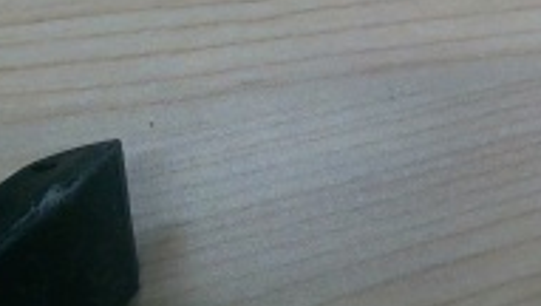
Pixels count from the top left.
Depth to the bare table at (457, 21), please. 116 mm
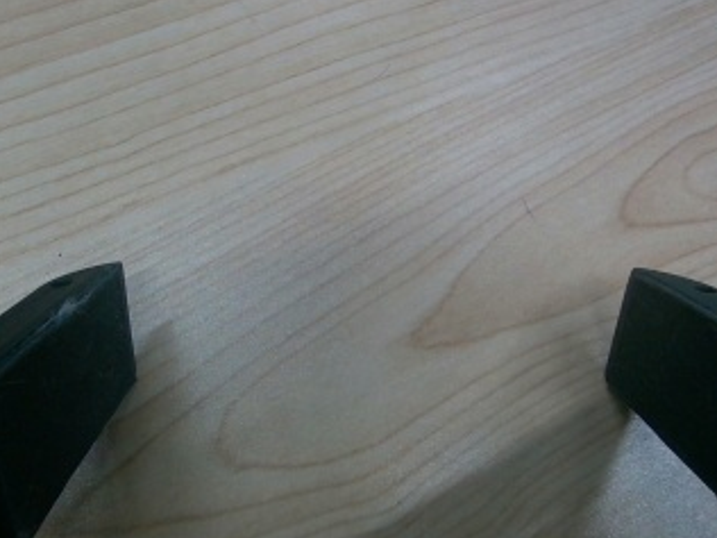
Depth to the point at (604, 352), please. 105 mm
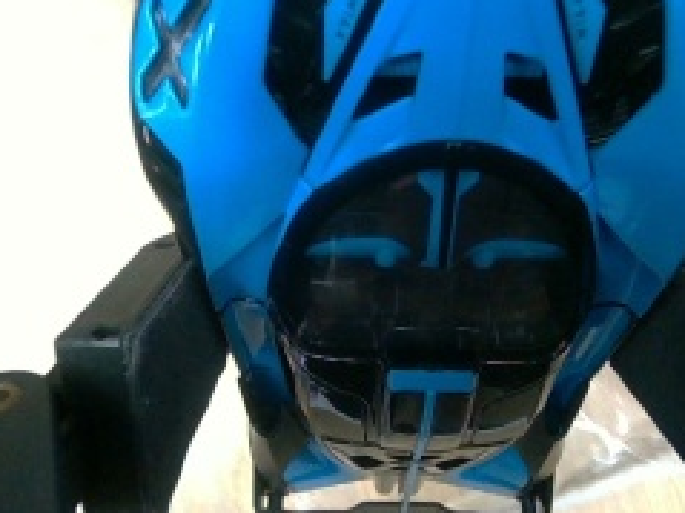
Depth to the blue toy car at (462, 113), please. 59 mm
